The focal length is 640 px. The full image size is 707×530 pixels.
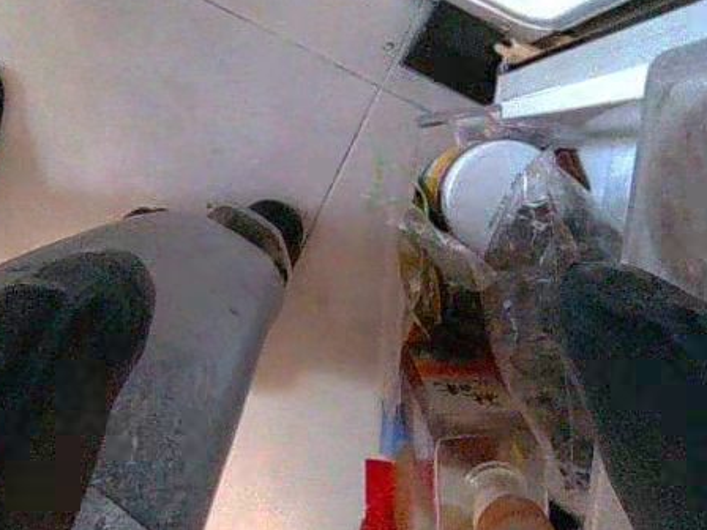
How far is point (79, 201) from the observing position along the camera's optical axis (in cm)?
63.5

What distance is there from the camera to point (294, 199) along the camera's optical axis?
64.9cm

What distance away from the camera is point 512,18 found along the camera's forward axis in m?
0.55

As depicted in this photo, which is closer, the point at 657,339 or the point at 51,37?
the point at 657,339

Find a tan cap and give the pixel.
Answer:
[496,518]

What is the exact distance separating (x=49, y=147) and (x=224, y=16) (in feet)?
0.73

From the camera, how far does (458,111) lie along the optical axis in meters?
0.64

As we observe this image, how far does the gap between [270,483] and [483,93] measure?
1.520 ft

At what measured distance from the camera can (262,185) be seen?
2.110 ft

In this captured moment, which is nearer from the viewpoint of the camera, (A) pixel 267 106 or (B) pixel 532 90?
(B) pixel 532 90

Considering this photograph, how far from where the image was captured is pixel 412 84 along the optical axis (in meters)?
0.64

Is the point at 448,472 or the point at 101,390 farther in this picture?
the point at 448,472

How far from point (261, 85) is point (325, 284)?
21.3 centimetres

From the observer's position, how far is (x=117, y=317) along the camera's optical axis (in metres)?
0.09

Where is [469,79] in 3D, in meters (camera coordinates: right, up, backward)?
(0.112, 0.181, -0.623)

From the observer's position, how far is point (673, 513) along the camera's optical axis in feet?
0.26

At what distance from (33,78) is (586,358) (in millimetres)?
649

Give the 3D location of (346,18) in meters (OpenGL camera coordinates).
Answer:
(-0.007, 0.242, -0.614)

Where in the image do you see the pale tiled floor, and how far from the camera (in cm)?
[119,92], 61.7 cm
